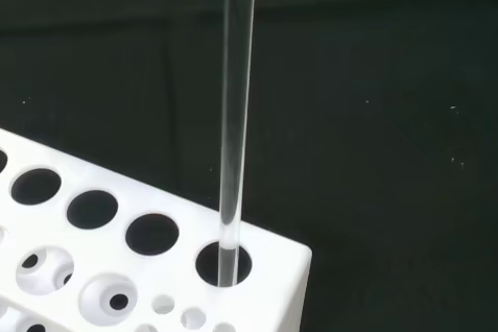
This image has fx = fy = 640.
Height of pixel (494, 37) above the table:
0.00 meters
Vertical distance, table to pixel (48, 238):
0.09 meters
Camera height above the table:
0.30 meters
